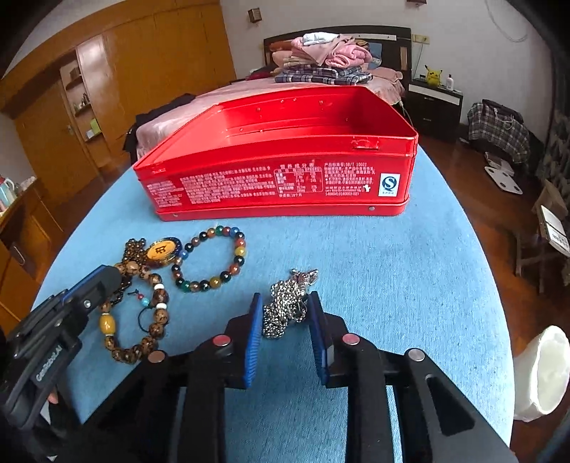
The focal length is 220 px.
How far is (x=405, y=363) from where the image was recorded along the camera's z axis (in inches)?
2.38

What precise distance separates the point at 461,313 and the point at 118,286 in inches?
9.36

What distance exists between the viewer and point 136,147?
1.416 metres

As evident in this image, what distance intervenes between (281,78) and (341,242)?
152.9cm

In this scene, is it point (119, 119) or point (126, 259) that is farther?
point (119, 119)

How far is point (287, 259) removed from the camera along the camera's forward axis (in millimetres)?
152

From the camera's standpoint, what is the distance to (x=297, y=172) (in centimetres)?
14.7

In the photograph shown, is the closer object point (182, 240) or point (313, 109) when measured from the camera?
point (182, 240)

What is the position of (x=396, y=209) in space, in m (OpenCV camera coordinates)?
(0.089, -0.027, 0.158)

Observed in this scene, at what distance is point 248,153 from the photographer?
140mm

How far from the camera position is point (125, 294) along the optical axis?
15.0cm

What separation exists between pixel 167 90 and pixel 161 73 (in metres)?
0.306

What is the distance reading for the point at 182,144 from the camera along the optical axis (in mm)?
233

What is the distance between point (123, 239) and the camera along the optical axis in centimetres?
20.3

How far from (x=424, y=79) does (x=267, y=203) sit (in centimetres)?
218.5

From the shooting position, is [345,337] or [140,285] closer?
[345,337]

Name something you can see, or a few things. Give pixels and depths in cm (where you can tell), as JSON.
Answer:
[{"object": "silver chain", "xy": [286, 303]}, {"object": "brown bead bracelet", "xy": [133, 313]}, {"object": "blue tabletop", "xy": [392, 285], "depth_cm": 12.5}]

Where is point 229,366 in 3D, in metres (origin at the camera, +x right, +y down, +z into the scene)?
(-0.019, 0.042, 0.065)
